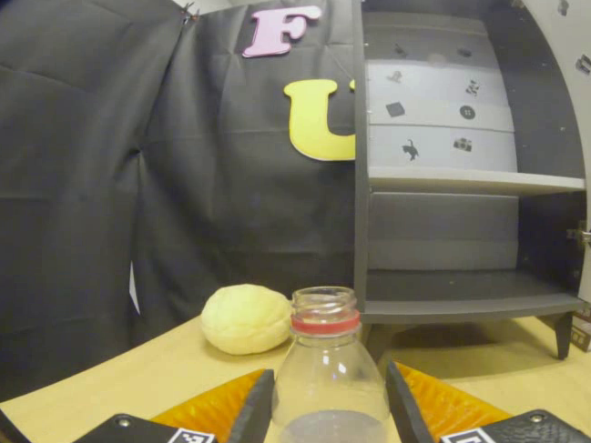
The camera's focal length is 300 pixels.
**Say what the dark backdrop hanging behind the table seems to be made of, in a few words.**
Dark fabric

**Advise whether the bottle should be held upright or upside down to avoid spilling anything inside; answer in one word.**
Upright

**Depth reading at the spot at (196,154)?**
845 mm

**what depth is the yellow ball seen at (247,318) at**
493 mm

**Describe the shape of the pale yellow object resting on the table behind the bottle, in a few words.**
Rounded, slightly flattened ball

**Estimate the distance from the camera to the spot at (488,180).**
323 mm

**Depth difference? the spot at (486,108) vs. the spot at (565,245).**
228 mm

